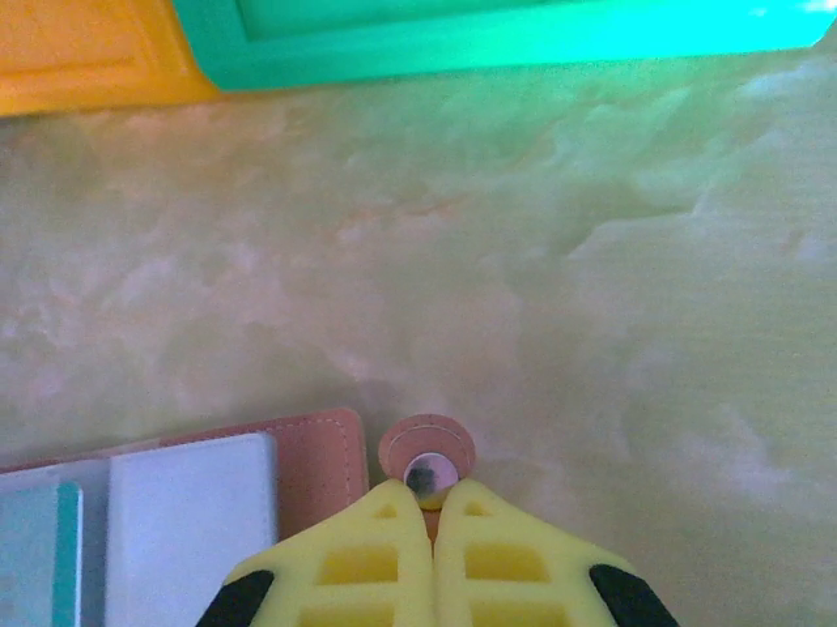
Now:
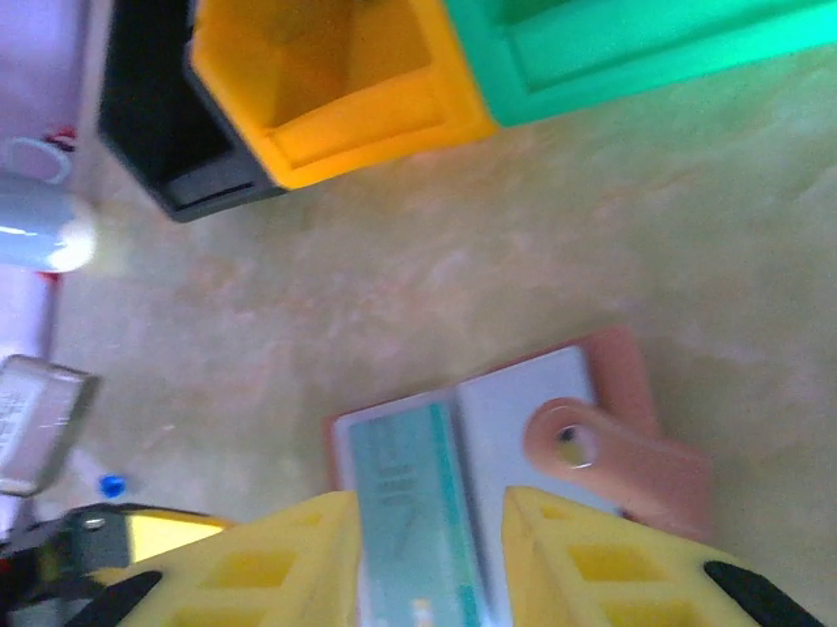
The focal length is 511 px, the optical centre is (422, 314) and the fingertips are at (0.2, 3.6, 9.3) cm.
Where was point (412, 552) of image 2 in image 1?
out of view
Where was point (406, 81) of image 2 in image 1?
out of view
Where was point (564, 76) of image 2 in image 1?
[297, 26]
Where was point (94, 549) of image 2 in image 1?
out of view
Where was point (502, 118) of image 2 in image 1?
[214, 73]
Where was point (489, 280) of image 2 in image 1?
[197, 304]
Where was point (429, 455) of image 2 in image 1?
[43, 564]
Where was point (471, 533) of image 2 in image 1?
out of view
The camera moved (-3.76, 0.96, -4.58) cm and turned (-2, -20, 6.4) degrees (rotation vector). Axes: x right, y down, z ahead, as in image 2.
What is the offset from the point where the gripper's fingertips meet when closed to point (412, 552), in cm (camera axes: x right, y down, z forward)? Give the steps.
Match in image 1: out of view, so can't triangulate
Depth ~ 19.6 cm
Right of the camera = (x - centre x) * depth / focal length = (412 - 422) * 19.6 / 511 = -0.4 cm
Down from the camera = (y - centre y) * depth / focal length = (552 - 314) * 19.6 / 511 = 9.1 cm
From the fingertips = (right, down, depth) - fingertips = (-0.4, 9.1, 19.6) - (0.2, 3.6, 9.3) = (-0.6, 5.5, 10.3) cm
If I closed now, would that point be between the fingertips? no
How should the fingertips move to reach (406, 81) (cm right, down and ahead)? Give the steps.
Match in image 1: out of view, so can't triangulate
Depth ~ 17.7 cm
Right of the camera = (x - centre x) * depth / focal length = (406 - 422) * 17.7 / 511 = -0.6 cm
Down from the camera = (y - centre y) * depth / focal length = (81 - 314) * 17.7 / 511 = -8.1 cm
From the fingertips = (right, down, depth) - fingertips = (-0.6, -8.1, 17.7) - (0.2, 3.6, 9.3) = (-0.8, -11.7, 8.4) cm
If I closed now, would that point be between the fingertips? no
